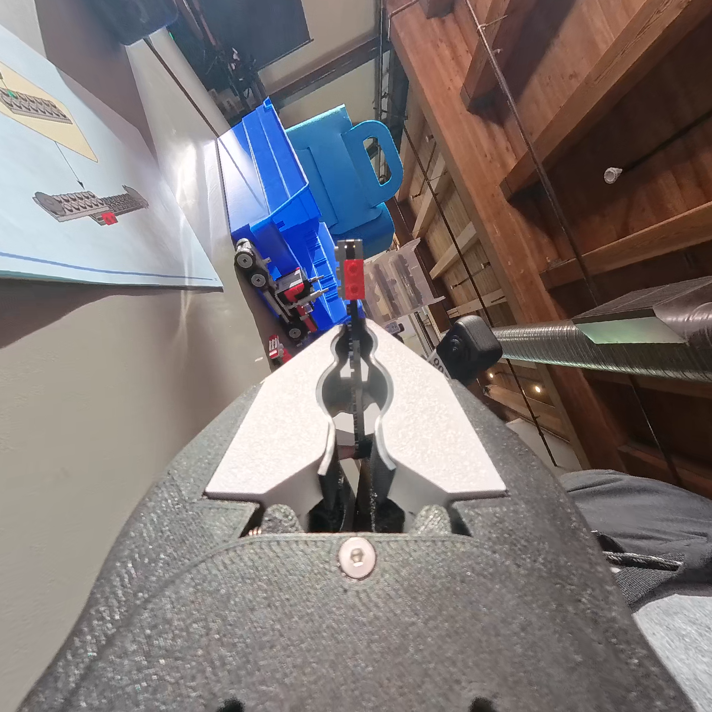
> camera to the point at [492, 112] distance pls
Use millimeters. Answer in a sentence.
The point at [492, 112] sits 3680 millimeters from the camera.
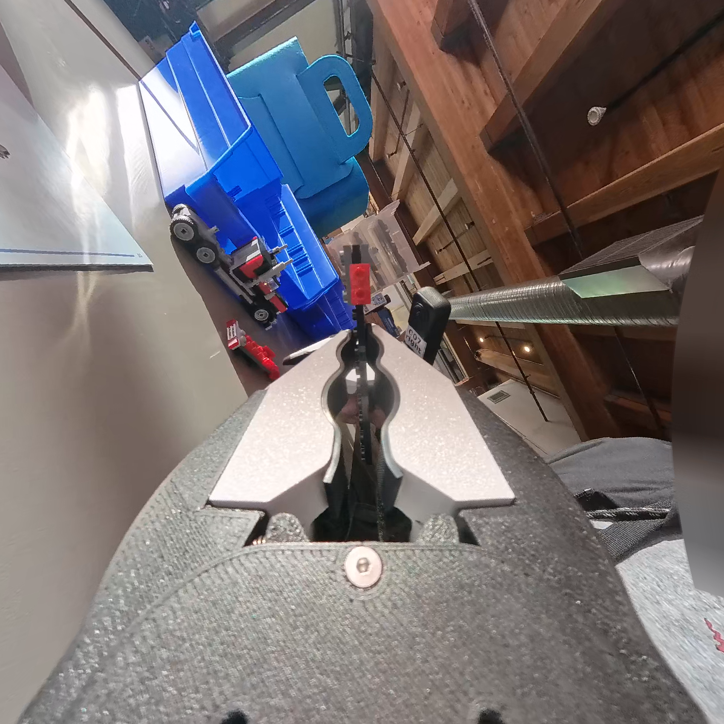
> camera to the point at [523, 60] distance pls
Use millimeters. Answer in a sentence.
The point at [523, 60] sits 2888 millimeters from the camera.
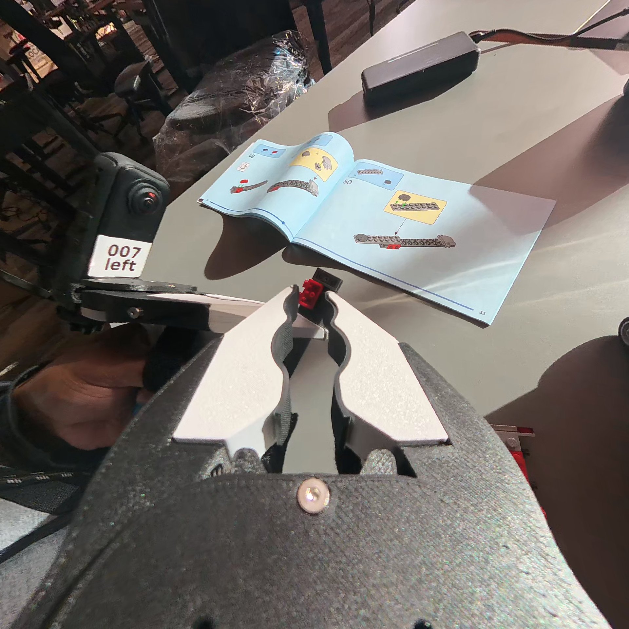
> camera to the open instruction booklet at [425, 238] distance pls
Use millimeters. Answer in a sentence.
The open instruction booklet at [425, 238] sits 236 millimeters from the camera.
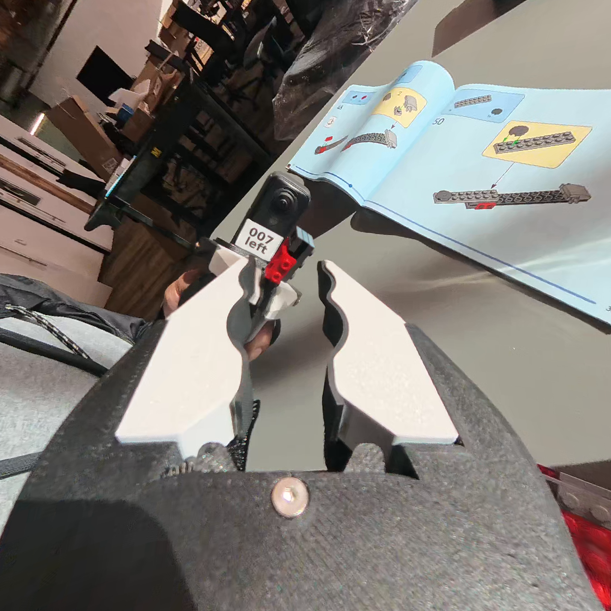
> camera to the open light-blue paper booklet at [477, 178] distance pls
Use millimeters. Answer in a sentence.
The open light-blue paper booklet at [477, 178] sits 217 millimeters from the camera.
